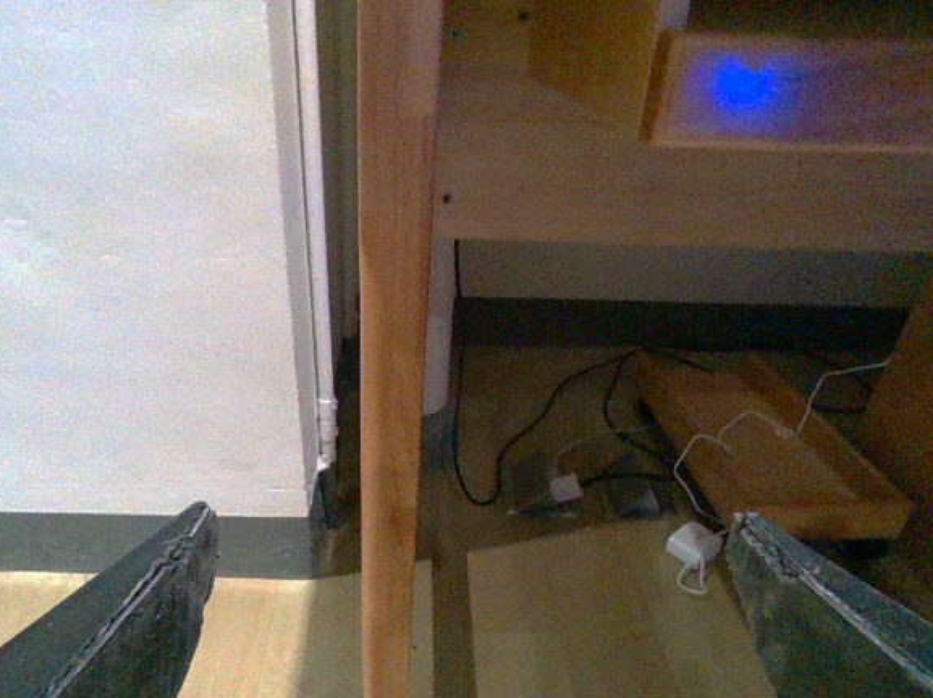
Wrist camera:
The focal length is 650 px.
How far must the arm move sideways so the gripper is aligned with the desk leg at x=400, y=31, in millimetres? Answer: Left by 15 mm.
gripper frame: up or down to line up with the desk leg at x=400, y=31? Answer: Up.
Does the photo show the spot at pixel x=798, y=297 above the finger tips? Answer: Yes.
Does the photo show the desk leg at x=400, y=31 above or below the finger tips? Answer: Above.
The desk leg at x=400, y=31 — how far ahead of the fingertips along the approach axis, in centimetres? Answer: Approx. 23.1 cm.
